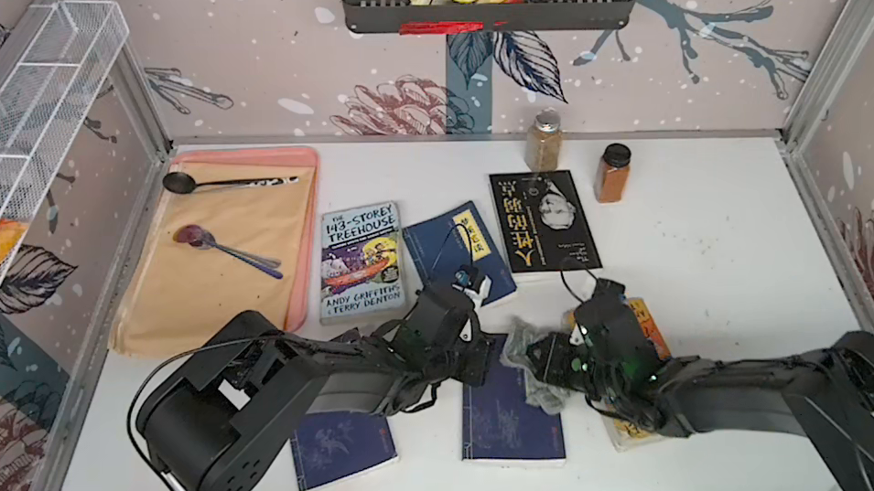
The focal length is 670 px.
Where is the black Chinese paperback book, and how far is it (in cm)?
(544, 226), 108.5 cm
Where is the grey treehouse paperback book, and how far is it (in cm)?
(361, 246), 104.7 cm
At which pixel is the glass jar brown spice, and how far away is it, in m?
(544, 147), 1.126 m
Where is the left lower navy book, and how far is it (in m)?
(329, 449), 0.863 m
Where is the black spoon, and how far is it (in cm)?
(177, 183), 115.1 cm
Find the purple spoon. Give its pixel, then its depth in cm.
(192, 234), 109.1 cm
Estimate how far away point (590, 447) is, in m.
0.87
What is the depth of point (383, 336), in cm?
78.0
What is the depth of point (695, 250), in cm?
107.3
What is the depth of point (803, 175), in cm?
123.9
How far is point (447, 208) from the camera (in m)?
1.11
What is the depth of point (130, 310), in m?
0.99
